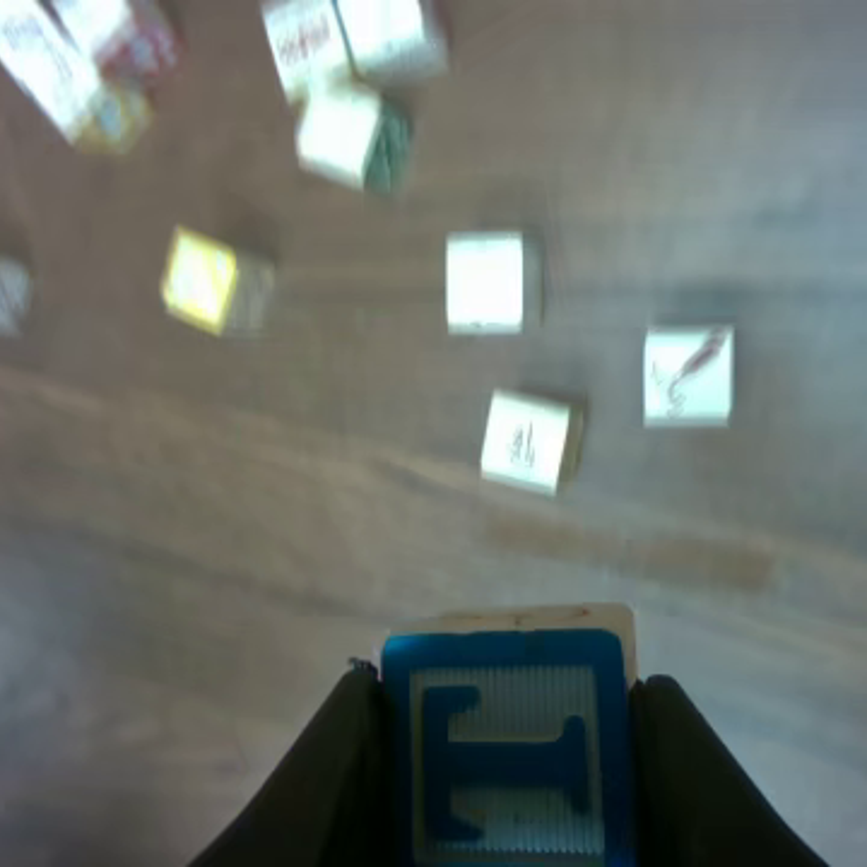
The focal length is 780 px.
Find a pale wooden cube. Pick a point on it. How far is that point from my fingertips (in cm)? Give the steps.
Where the fingertips would meet: pixel (535, 717), depth ~ 9.5 cm
Pale wooden cube: pixel (685, 350), depth ~ 27.5 cm
Ahead = object depth - fingertip depth = 27.5 - 9.5 = 18.0 cm
Right of the fingertips ~ 5.2 cm
Down from the fingertips ~ -6.3 cm
Total distance = sqrt(ahead**2 + right**2 + down**2) = sqrt(18.0**2 + 5.2**2 + (-6.3)**2) = 19.8 cm
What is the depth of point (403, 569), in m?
0.34
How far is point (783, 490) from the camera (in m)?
0.30
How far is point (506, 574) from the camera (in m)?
0.33
